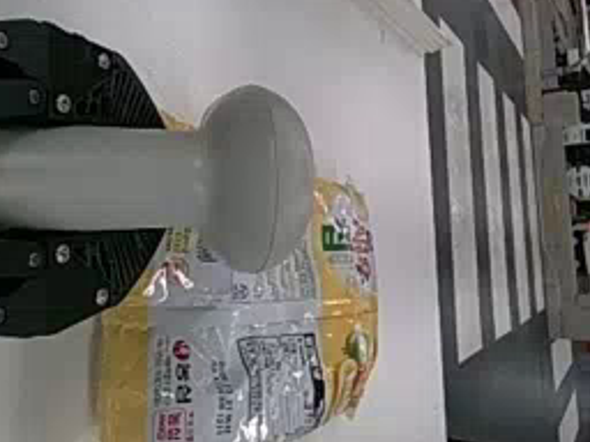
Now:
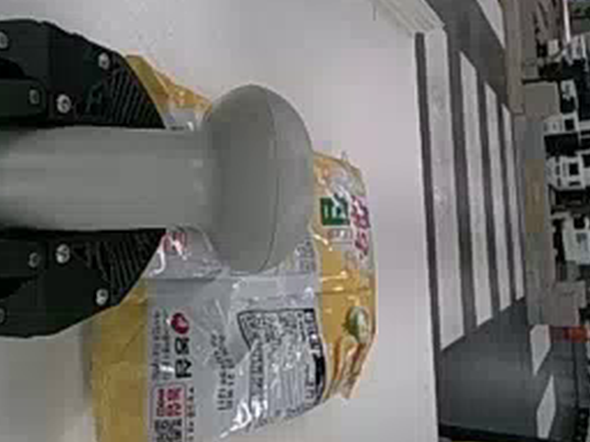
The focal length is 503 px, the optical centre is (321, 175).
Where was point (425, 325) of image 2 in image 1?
[433, 343]
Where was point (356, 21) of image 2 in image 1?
[363, 44]
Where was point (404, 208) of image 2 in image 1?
[412, 226]
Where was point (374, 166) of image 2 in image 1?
[381, 186]
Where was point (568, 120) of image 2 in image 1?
[589, 130]
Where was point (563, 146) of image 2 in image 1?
[584, 156]
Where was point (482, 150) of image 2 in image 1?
[501, 161]
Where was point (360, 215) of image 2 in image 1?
[363, 239]
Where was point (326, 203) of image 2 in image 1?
[327, 230]
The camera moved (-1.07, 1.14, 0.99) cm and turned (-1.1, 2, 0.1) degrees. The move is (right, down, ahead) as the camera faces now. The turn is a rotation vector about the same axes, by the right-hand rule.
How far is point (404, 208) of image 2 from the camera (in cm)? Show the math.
Same point in image 1: (412, 226)
Lens distortion: small
With the camera's turn undone = (412, 226) rotated by (1.1, -2, -0.1) degrees = (394, 216)
Parallax in x = 394 − 404 = -10 px
Pixels from centre = 394 − 321 = 73 px
Depth = (focal length × move right − pixels from centre × move ahead) ÷ parallax = (503 × (-1.07) − 73 × 0.99) ÷ (-10) = (-538.21 − 72.27) ÷ (-10) = -610.48 ÷ (-10) = 61.0 cm
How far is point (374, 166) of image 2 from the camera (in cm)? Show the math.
Same point in image 1: (381, 186)
Lens distortion: small
With the camera's turn undone = (381, 186) rotated by (1.1, -2, -0.1) degrees = (363, 176)
Parallax in x = 363 − 374 = -11 px
Pixels from centre = 363 − 321 = 42 px
Depth = (focal length × move right − pixels from centre × move ahead) ÷ parallax = (503 × (-1.07) − 42 × 0.99) ÷ (-11) = (-538.21 − 41.58) ÷ (-11) = -579.79 ÷ (-11) = 52.7 cm
